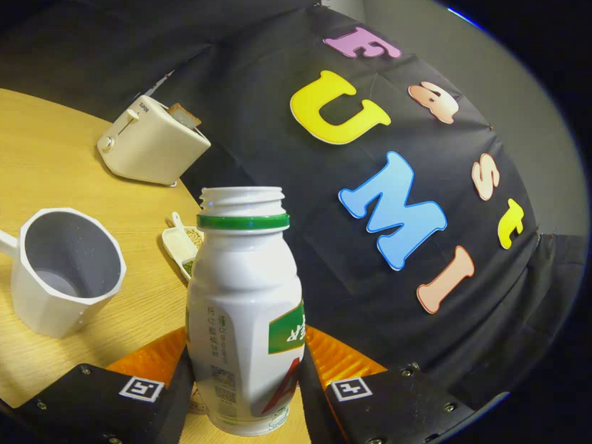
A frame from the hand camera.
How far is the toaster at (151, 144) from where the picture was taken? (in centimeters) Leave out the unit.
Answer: 32.6
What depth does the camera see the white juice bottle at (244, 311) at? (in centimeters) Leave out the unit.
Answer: 7.6
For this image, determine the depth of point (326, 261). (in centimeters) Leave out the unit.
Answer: 66.9
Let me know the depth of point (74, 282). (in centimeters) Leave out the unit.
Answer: 12.0
